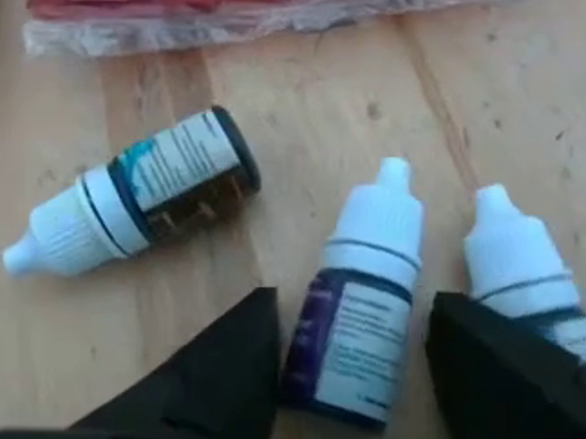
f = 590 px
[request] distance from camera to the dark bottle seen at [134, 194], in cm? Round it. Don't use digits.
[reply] ten centimetres
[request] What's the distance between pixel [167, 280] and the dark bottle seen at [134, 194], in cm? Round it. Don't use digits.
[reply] two centimetres
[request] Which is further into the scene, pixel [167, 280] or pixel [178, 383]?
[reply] pixel [167, 280]
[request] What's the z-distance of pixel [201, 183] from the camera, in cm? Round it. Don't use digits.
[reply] ten centimetres
